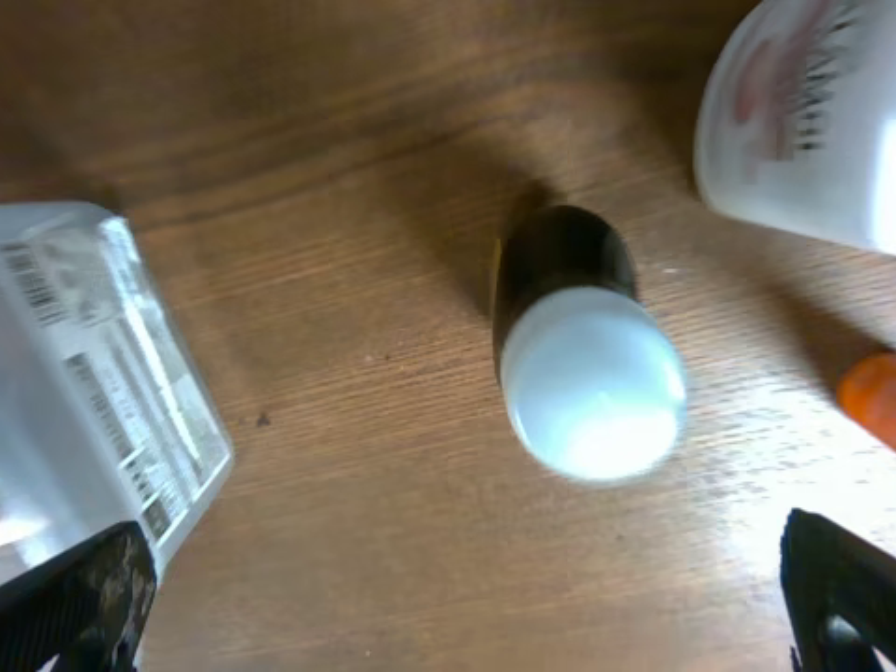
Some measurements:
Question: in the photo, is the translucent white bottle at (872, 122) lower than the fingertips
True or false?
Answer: false

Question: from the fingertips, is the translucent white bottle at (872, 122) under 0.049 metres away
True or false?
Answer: false

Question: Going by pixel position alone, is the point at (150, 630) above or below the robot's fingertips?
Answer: below

